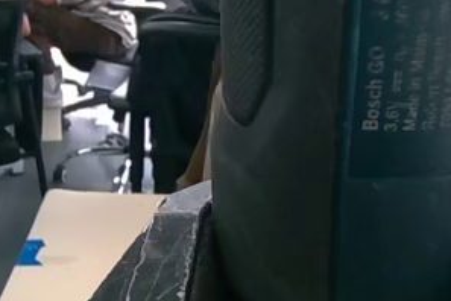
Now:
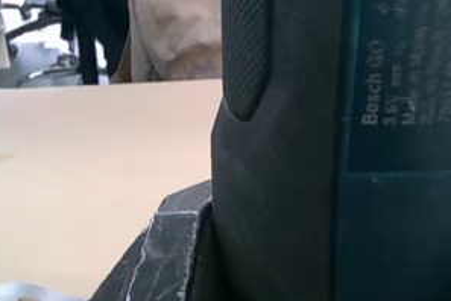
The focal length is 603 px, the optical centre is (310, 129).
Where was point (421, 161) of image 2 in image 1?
on the gripper
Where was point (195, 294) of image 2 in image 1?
on the gripper
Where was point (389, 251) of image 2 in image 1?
on the gripper
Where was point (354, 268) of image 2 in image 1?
on the gripper
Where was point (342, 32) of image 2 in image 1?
on the gripper
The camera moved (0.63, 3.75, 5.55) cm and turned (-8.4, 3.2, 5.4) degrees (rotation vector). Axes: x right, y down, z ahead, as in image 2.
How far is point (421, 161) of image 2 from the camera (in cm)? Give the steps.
In image 1: it moves with the camera, so can't triangulate
Depth by eye ~ 6.3 cm
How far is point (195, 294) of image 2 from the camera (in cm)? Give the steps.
In image 1: it moves with the camera, so can't triangulate
Depth by eye ~ 6.4 cm
